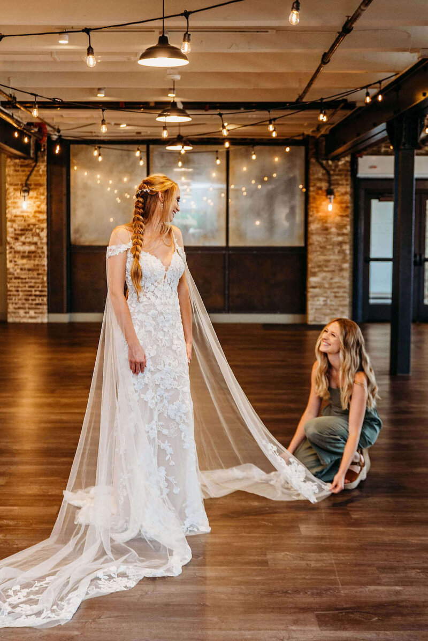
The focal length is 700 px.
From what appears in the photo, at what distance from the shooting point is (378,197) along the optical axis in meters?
12.6

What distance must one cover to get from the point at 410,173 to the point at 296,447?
4603 millimetres

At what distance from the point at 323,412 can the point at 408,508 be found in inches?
28.3

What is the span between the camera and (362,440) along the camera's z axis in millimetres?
3754

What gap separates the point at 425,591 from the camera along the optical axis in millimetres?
2604

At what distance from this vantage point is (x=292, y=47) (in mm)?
6578

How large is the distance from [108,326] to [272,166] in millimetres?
9859

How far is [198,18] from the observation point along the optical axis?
5.79 meters

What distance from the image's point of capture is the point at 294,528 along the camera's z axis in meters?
3.21

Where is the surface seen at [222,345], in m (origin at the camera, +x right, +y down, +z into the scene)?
(0.12, 0.34, 9.44)

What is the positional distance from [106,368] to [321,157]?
958cm

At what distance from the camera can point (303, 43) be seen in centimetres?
656

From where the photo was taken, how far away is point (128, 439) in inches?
121

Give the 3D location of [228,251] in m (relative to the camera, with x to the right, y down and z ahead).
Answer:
(0.26, -1.24, 12.59)

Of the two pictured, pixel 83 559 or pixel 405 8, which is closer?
pixel 83 559

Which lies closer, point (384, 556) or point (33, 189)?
point (384, 556)

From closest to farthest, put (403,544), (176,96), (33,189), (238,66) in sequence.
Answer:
(403,544), (238,66), (176,96), (33,189)

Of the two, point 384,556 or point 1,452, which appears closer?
point 384,556

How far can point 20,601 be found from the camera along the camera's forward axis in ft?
8.11

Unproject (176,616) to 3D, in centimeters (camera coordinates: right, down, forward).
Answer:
(-13, 102, 240)

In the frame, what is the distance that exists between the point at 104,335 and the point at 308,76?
600 centimetres

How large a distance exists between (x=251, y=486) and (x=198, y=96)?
264 inches

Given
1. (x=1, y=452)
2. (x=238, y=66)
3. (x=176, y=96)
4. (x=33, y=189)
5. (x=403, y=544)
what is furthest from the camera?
(x=33, y=189)
